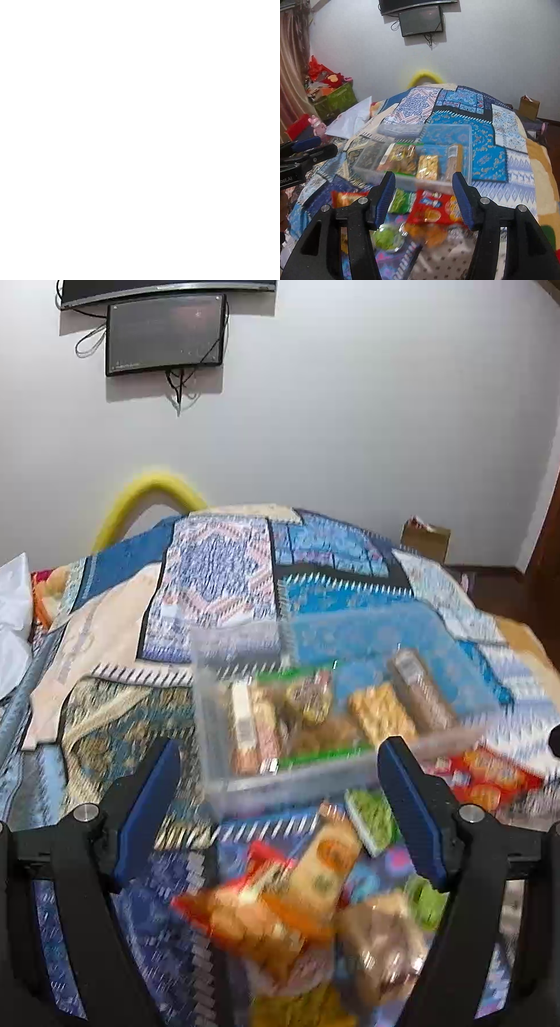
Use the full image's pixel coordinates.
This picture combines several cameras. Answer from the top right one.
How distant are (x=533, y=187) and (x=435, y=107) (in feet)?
1.412

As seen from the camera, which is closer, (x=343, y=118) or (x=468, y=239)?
(x=468, y=239)

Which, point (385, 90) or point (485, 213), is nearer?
point (485, 213)

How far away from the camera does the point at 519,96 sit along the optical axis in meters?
1.118

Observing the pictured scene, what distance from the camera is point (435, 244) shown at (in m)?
0.178

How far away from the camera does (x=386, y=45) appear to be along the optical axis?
112.2cm

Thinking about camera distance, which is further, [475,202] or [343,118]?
[343,118]

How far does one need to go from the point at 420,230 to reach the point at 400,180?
10.6 centimetres

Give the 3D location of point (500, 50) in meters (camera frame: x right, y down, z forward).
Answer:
(0.759, -0.865, 0.882)

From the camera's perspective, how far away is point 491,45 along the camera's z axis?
2.910 ft

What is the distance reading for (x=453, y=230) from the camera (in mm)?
195

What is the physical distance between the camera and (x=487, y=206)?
6.3cm

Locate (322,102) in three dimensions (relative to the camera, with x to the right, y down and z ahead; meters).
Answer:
(-1.152, -0.453, 1.224)

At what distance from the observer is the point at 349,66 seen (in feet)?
4.443

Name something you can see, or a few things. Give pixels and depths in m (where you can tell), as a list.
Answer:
- green pack (403, 200): 0.243 m
- clear plastic box (466, 140)
- cardboard box (529, 106): 0.884 m
- blue patchwork spread (487, 151): 0.323 m
- red biscuit pack (435, 208): 0.204 m

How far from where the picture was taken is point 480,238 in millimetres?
44

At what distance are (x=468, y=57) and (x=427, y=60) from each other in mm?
410

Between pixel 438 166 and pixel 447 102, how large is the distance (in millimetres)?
305
